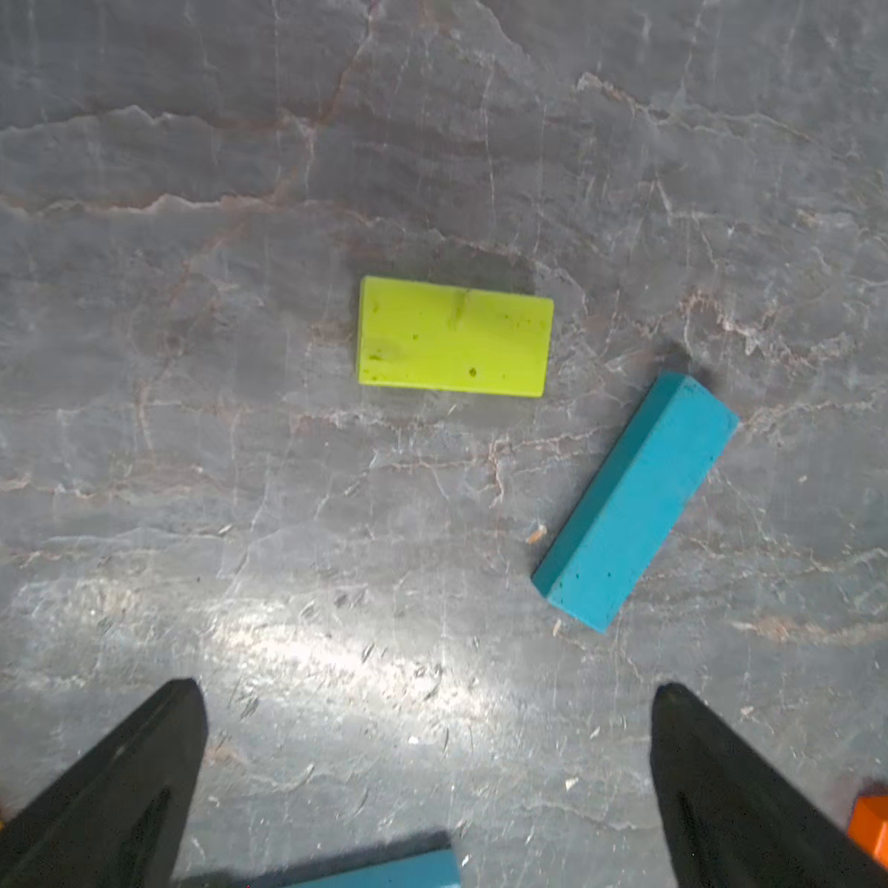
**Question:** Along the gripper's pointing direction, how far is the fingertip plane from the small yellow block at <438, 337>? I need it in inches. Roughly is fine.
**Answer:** 3 inches

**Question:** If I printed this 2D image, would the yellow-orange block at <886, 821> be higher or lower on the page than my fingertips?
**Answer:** Lower

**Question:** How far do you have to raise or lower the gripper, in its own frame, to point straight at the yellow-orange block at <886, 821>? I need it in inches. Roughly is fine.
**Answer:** 7 inches down

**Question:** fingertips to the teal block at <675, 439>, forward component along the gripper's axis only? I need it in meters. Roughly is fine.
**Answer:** 0.09 meters

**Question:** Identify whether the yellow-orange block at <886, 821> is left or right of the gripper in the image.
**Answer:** Right

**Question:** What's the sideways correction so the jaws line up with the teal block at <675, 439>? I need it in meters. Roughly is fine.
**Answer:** 0.09 meters right

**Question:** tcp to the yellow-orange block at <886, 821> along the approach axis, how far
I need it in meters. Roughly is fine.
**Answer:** 0.07 meters

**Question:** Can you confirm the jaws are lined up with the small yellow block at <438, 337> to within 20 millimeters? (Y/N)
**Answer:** N

